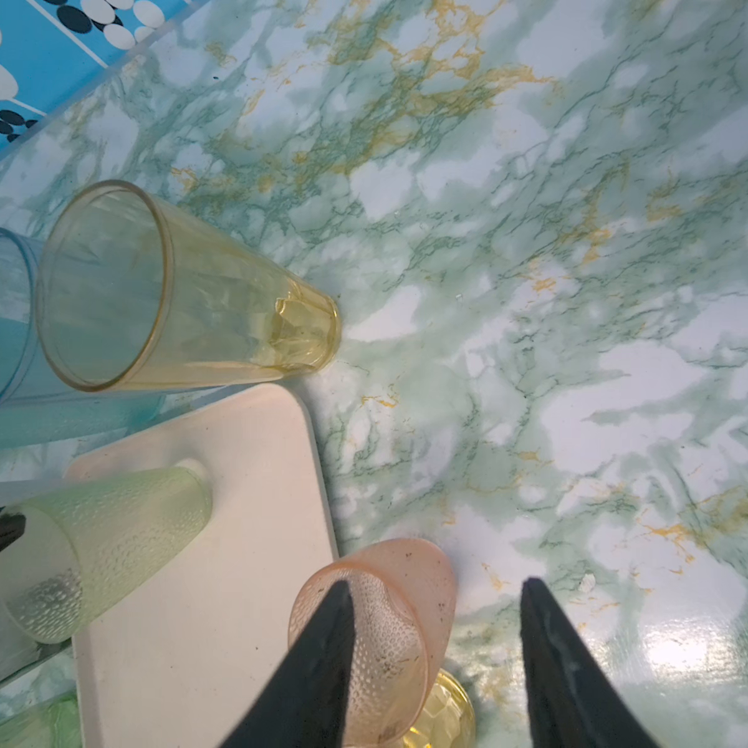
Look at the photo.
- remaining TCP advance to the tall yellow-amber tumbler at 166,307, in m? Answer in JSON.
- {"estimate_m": 0.094}
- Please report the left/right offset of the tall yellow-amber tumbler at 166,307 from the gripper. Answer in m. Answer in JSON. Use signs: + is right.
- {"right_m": -0.102}
